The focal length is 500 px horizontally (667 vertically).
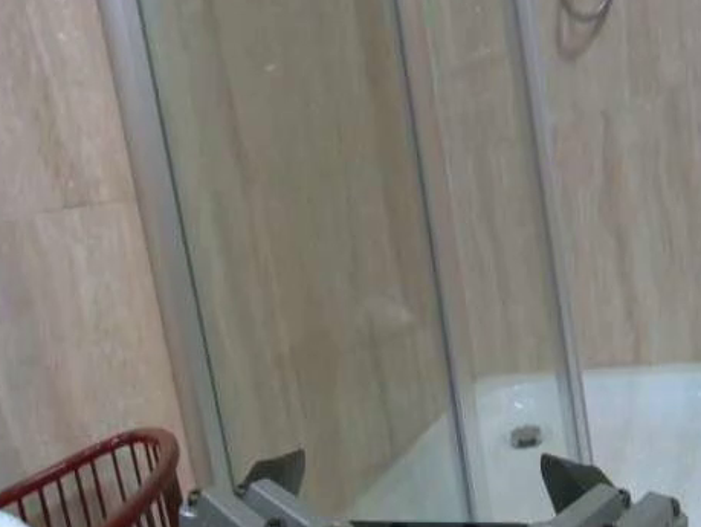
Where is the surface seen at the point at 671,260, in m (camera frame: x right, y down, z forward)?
(0.591, -0.006, 0.862)

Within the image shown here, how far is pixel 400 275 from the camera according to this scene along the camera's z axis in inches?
20.78

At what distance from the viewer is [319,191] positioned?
0.585 m

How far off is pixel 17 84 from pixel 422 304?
0.435m

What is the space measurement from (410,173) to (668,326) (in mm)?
673

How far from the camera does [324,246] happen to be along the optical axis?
0.592 metres

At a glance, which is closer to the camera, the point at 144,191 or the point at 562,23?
the point at 144,191

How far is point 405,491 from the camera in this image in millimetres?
549

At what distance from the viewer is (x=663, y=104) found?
844 mm

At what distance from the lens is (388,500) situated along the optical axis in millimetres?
574

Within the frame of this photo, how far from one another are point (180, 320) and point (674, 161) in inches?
32.87

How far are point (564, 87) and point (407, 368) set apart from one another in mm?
616

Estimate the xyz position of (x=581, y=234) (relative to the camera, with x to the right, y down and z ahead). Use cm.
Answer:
(45.2, -4.3, 93.7)

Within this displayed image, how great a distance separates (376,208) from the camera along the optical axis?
53.9cm

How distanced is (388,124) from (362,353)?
7.70 inches

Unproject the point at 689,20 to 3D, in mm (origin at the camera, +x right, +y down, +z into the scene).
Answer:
(582, -314, 814)

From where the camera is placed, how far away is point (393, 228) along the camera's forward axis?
1.727 feet

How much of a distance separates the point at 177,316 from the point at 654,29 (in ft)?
2.792

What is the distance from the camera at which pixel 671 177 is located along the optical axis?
0.848 meters
